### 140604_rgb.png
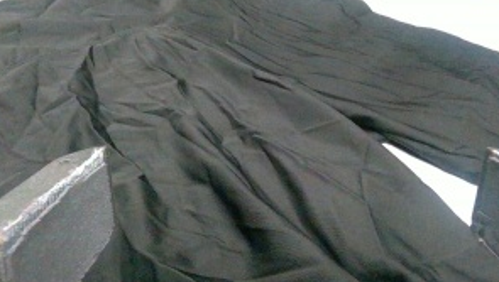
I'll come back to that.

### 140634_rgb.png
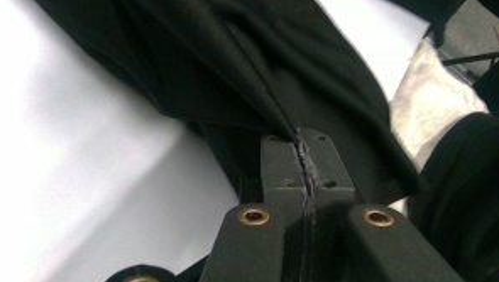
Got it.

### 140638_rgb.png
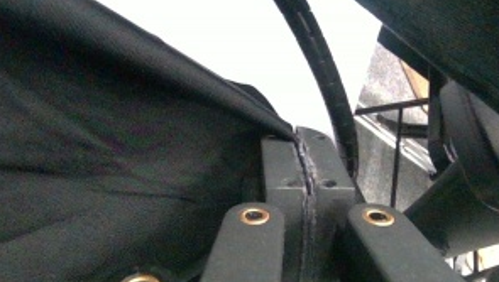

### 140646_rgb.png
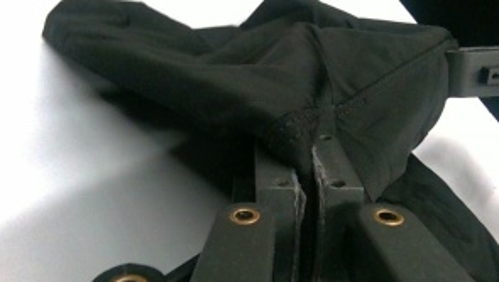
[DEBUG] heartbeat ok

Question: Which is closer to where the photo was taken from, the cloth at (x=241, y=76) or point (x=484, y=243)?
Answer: Of the cloth at (x=241, y=76) and point (x=484, y=243), the camera is closer to the cloth at (x=241, y=76).

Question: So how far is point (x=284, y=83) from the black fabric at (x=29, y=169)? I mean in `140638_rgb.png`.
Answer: The vector from point (x=284, y=83) to the black fabric at (x=29, y=169) has a length of 0.130 m.

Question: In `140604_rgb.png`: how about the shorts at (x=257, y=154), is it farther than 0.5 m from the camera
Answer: nope

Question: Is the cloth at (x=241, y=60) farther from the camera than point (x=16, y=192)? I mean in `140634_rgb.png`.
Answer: nope

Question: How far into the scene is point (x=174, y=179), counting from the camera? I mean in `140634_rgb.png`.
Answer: As far as I can tell, point (x=174, y=179) is 0.149 m from the camera.

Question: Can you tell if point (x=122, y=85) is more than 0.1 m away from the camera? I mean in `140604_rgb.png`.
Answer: yep

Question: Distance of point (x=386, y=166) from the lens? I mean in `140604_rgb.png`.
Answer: The camera is separated from point (x=386, y=166) by 0.201 m.

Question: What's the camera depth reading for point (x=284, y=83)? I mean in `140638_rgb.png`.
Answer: Relative to the camera, point (x=284, y=83) sits at a depth of 0.197 m.

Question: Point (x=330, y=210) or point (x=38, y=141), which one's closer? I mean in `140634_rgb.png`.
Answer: Out of point (x=38, y=141) and point (x=330, y=210), closest to the camera is point (x=330, y=210).

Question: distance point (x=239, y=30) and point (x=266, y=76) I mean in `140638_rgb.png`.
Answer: The vector from point (x=239, y=30) to point (x=266, y=76) has a length of 0.029 m.

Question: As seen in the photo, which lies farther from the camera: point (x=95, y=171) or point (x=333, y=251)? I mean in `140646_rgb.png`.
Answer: Of the two, point (x=95, y=171) and point (x=333, y=251), the farther is point (x=95, y=171).

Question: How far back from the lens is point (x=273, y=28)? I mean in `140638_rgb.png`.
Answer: From the lens, point (x=273, y=28) is about 0.209 m away.

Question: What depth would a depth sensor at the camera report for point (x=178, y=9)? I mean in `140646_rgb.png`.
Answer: From where the picture was taken, point (x=178, y=9) is about 0.203 m away.

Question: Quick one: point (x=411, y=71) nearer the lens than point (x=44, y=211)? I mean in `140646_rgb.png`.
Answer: nope

